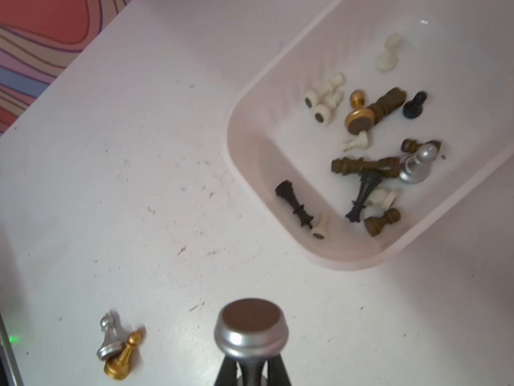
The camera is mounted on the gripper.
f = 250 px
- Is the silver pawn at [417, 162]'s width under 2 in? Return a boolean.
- True
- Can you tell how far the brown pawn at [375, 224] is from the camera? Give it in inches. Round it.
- 8 in
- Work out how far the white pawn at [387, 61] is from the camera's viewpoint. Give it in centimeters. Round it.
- 25 cm
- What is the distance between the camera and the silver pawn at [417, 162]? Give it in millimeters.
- 212 mm
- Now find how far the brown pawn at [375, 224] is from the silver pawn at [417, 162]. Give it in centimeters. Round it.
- 6 cm
